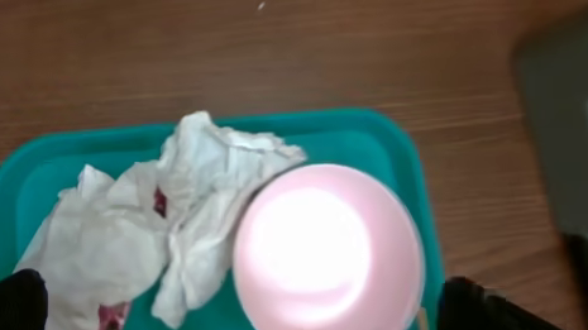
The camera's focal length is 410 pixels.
how far ahead along the gripper direction is the teal tray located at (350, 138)
(a) 61 centimeters (b) 36 centimeters (c) 22 centimeters (d) 101 centimeters
Answer: c
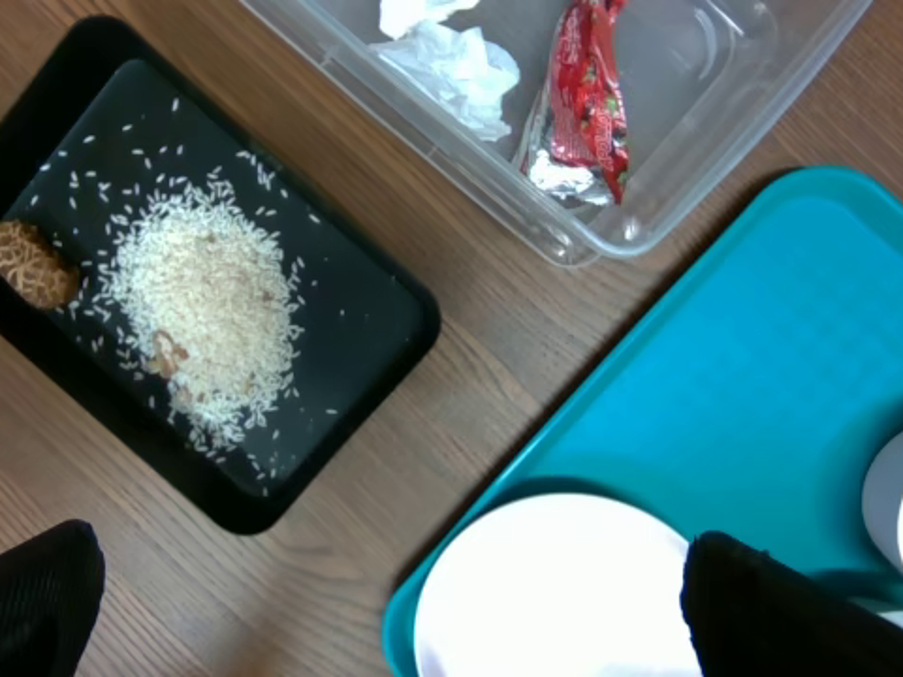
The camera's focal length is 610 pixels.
how far ahead along the gripper direction is the white plate located at (550, 600)
(a) 21 centimeters (b) 7 centimeters (c) 14 centimeters (d) 10 centimeters
Answer: a
